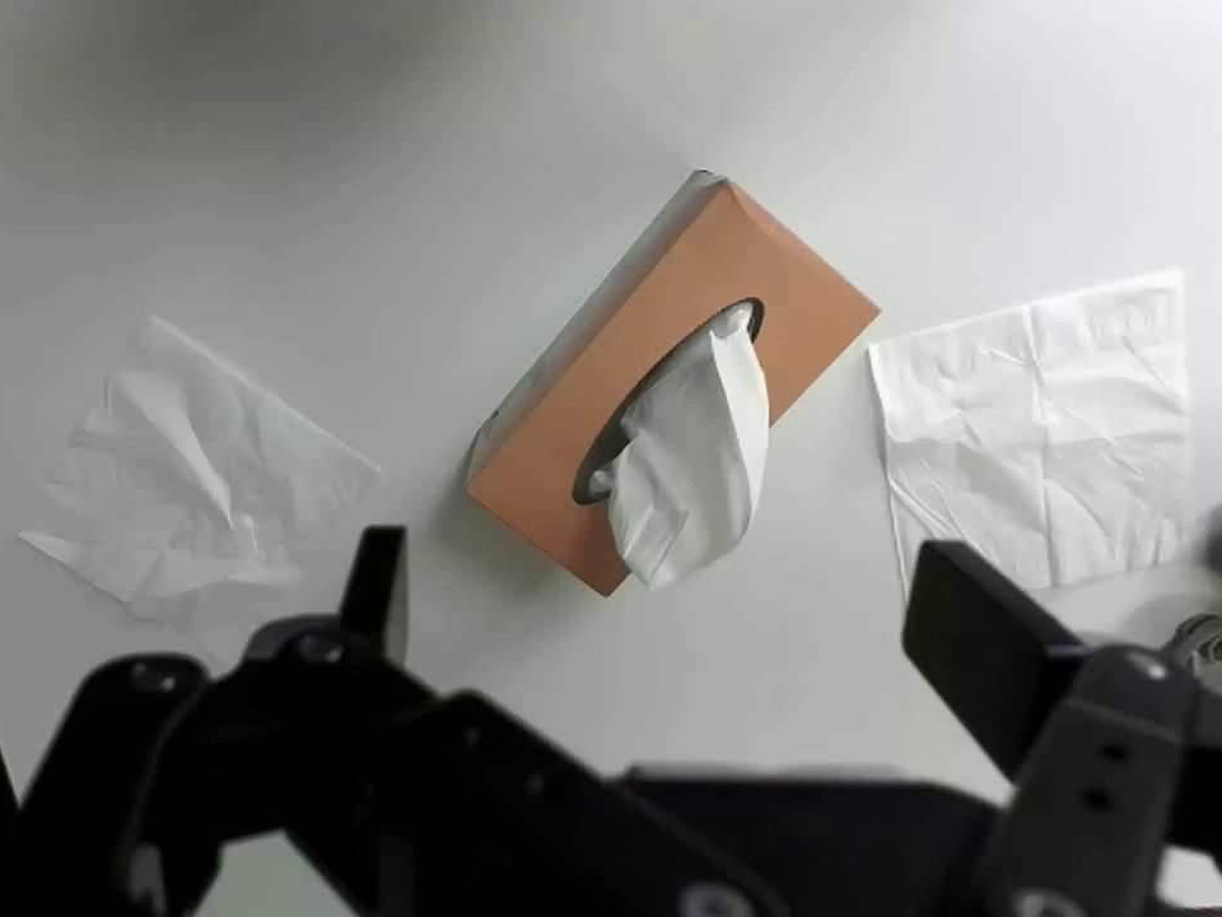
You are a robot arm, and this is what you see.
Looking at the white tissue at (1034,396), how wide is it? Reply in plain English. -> The span of the white tissue at (1034,396) from edge to edge is 20.6 cm.
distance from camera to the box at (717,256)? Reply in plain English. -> The camera's distance to the box at (717,256) comes out to 51.6 cm.
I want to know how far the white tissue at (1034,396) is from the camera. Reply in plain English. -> The camera's distance to the white tissue at (1034,396) comes out to 65.6 cm.
